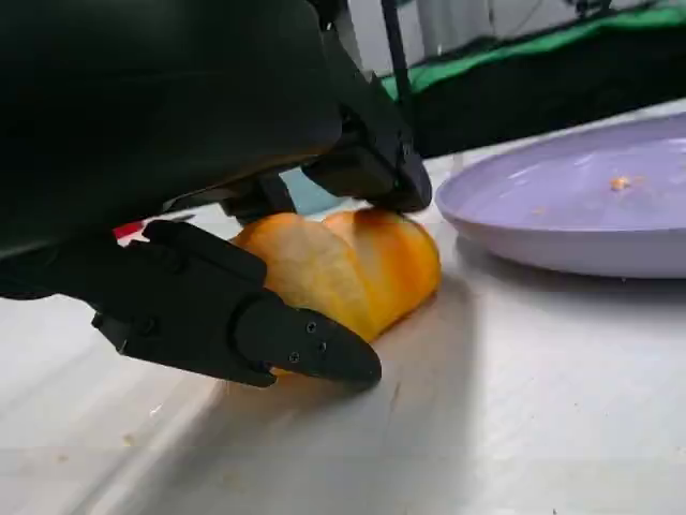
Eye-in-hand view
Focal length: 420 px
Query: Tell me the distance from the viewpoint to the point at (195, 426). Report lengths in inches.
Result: Approx. 5.4 in
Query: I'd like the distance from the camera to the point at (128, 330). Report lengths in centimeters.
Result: Approx. 8.2 cm
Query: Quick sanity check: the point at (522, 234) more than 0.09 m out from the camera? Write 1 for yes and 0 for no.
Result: 1
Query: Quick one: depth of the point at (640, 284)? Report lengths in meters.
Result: Approx. 0.145 m
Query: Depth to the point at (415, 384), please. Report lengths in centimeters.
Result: Approx. 12.8 cm
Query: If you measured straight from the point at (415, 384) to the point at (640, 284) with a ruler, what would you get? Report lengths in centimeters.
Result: Approx. 8.8 cm
